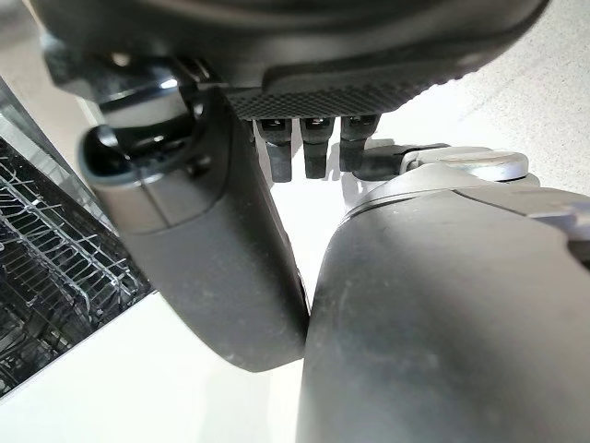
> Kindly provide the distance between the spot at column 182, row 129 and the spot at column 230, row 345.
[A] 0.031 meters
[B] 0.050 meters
[B]
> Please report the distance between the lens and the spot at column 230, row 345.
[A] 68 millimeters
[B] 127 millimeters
[A]
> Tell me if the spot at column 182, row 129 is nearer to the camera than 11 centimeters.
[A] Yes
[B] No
[A]
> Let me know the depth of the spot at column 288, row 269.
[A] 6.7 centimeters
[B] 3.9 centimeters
[A]
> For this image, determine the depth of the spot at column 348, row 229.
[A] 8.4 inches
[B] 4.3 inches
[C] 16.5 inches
[B]
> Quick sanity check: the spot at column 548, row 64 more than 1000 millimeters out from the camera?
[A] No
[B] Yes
[A]
